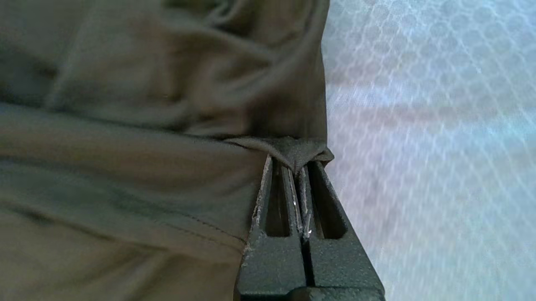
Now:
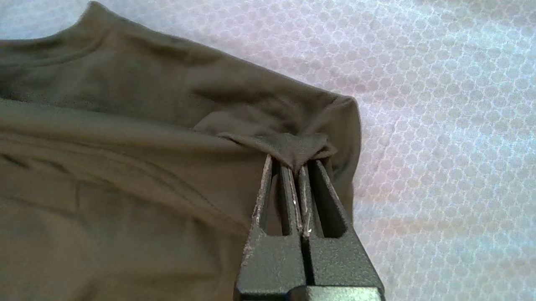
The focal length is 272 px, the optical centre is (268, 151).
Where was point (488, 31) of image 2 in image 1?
out of view
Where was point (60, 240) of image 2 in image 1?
out of view
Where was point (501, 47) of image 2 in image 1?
out of view
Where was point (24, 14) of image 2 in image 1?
out of view
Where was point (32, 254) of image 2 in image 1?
out of view
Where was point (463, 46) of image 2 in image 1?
out of view
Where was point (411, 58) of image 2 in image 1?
out of view
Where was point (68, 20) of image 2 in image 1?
out of view
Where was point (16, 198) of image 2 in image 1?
out of view
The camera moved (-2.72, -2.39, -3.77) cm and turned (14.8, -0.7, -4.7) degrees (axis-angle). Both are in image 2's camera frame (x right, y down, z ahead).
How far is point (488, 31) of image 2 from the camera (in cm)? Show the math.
Match in image 1: out of view, so can't triangulate
Depth by eye ~ 18.3 cm
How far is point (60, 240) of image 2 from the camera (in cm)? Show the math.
Match in image 1: out of view, so can't triangulate
Depth by eye ~ 16.6 cm
